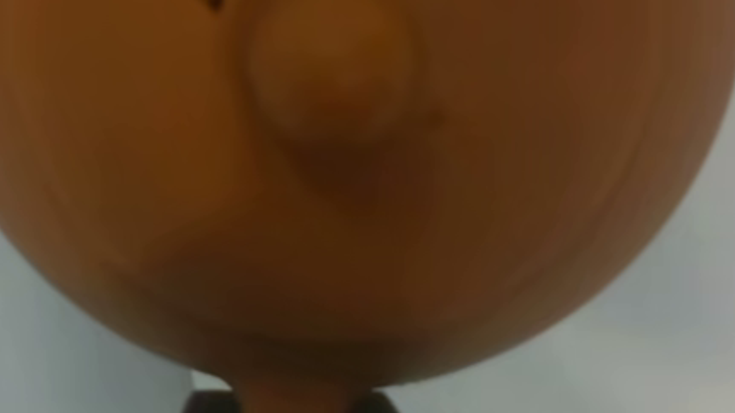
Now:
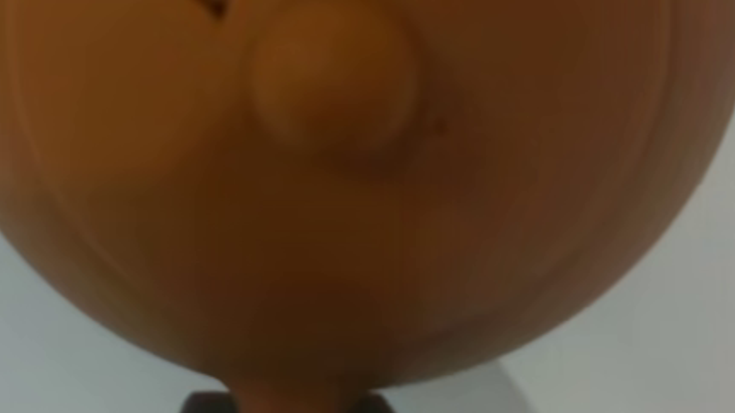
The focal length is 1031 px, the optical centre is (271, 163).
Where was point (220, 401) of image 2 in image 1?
on the gripper
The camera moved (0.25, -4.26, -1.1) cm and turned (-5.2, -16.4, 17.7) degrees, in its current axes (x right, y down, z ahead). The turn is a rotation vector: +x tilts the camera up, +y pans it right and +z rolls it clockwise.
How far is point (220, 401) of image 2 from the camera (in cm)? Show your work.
In image 1: it moves with the camera, so can't triangulate
Depth by eye: about 11.4 cm
